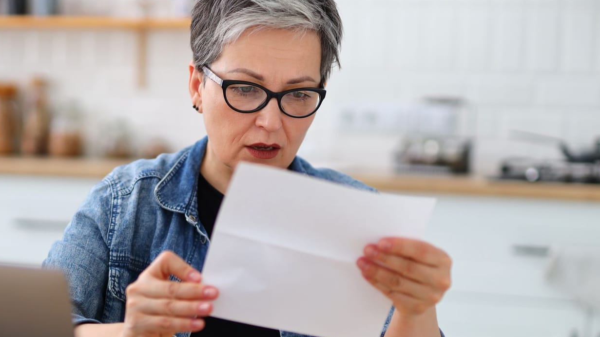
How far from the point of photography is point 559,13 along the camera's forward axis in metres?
2.95

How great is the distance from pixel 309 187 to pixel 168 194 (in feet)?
1.72

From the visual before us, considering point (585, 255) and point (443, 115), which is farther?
point (443, 115)

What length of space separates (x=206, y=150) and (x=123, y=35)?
2.04 metres

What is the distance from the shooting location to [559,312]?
7.47 feet

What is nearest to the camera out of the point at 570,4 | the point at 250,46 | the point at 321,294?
the point at 321,294

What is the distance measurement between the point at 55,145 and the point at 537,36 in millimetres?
1854

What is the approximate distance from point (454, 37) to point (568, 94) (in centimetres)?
45

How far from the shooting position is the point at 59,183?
8.65ft

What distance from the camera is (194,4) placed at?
1.27 metres

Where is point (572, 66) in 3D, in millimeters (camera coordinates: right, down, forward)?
(956, -356, 2943)

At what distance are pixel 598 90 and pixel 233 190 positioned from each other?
7.96ft

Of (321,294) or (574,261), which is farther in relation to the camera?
(574,261)

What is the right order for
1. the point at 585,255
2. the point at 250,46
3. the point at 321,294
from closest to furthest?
the point at 321,294
the point at 250,46
the point at 585,255

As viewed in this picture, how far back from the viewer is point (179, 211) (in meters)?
1.26

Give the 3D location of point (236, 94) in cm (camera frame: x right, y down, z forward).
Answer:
(-9, -11, 117)

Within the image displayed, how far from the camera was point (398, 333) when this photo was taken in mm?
1030

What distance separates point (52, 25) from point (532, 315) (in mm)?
2062

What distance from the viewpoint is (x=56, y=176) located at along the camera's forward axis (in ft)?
8.64

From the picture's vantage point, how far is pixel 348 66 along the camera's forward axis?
10.1 feet

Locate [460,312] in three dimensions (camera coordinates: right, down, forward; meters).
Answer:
(0.46, 0.41, 2.34)

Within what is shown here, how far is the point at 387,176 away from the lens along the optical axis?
2.50 meters

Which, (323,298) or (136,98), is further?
(136,98)
